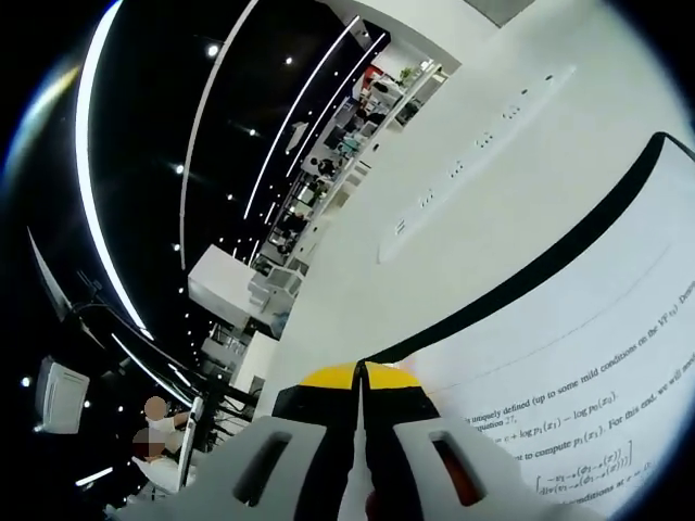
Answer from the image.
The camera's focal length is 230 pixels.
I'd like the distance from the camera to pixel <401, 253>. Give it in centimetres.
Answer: 19.3 centimetres.
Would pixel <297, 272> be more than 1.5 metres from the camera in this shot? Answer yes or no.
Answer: Yes.
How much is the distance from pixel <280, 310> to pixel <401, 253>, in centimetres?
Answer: 385.2 centimetres.
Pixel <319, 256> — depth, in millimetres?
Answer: 637 millimetres.
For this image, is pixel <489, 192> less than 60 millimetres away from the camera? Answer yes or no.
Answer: No.
